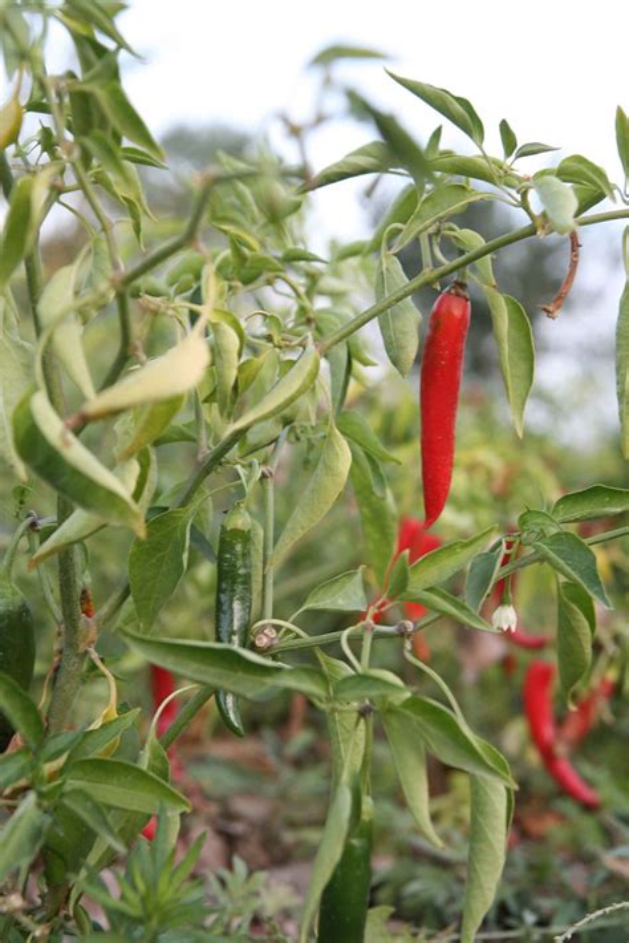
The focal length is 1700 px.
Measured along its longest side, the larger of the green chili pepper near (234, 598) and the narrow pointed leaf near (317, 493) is the green chili pepper.
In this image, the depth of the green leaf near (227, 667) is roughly 56.7 cm.
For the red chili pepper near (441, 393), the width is 1.4 cm.
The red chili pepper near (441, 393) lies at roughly 67.8 cm from the camera.
